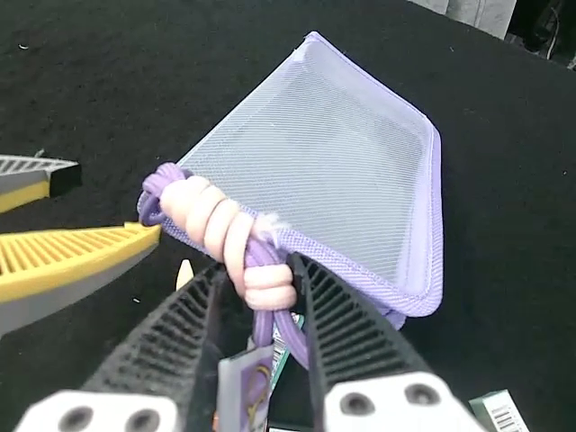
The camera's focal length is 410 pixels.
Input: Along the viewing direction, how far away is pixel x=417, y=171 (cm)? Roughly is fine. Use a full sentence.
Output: The distance from the camera to pixel x=417, y=171 comes out to 29 centimetres.
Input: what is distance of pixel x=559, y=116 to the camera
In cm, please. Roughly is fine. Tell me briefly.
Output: Pixel x=559, y=116 has a depth from the camera of 33 centimetres.
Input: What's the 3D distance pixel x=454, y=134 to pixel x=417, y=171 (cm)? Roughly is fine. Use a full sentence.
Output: The direct distance between pixel x=454, y=134 and pixel x=417, y=171 works out to 6 centimetres.
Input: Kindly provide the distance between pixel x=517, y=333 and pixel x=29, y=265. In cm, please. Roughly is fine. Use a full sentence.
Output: The segment joining pixel x=517, y=333 and pixel x=29, y=265 has a length of 25 centimetres.
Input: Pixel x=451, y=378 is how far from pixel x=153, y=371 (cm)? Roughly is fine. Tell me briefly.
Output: As the crow flies, pixel x=153, y=371 to pixel x=451, y=378 is 20 centimetres.
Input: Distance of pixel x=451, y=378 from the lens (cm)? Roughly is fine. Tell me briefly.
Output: Pixel x=451, y=378 lies at roughly 23 centimetres from the camera.
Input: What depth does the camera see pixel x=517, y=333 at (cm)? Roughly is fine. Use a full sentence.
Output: The distance from the camera to pixel x=517, y=333 comes out to 24 centimetres.
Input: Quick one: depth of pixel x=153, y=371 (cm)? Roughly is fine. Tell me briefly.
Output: The scene depth at pixel x=153, y=371 is 9 centimetres.
